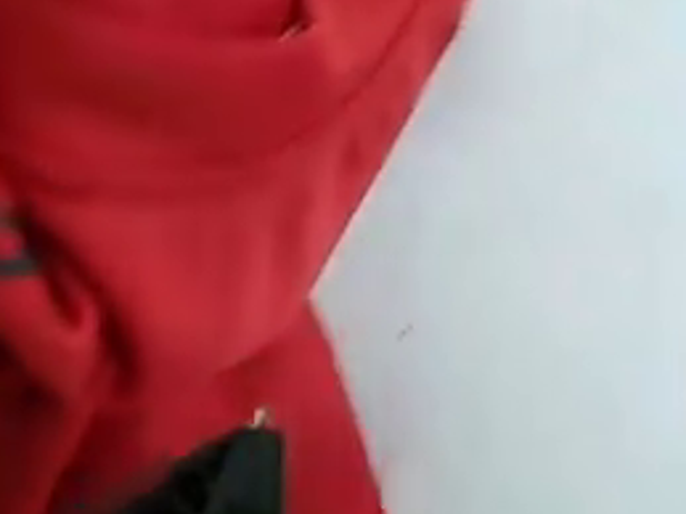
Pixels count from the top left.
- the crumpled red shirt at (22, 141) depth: 139 millimeters
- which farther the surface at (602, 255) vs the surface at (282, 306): The surface at (602, 255)
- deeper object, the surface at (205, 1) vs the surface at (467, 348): The surface at (467, 348)
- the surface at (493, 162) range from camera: 186 millimeters
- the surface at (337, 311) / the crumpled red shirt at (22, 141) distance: 70 millimeters
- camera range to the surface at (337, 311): 195 millimeters
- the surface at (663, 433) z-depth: 190 millimeters
